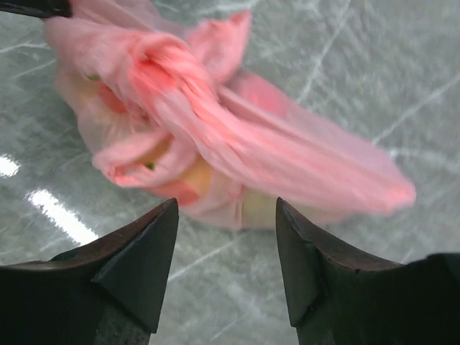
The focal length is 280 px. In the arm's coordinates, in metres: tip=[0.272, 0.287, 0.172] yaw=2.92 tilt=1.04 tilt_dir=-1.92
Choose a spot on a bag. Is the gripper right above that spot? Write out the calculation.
Bag: pixel (237, 136)
Going straight down, the gripper lands at: (206, 209)
Gap right in the image: about 0.011 m
Gap up in the image: about 0.043 m
Image right, in the arm's axes = (cos(yaw), sin(yaw)) = (cos(2.92), sin(2.92)) = (-0.976, 0.220)
Image up, in the arm's axes = (-sin(yaw), cos(yaw)) = (-0.220, -0.976)
Move = gap right * image right + gap up * image up = 0.011 * (-0.976, 0.220) + 0.043 * (-0.220, -0.976) = (-0.020, -0.040) m
Goal = tip + move = (0.272, 0.287) + (-0.020, -0.040) = (0.252, 0.247) m
Distance to move = sqrt((-0.020)^2 + (-0.040)^2) = 0.045 m
Lined up (within 0.02 m)? 0.045 >= 0.02, so no
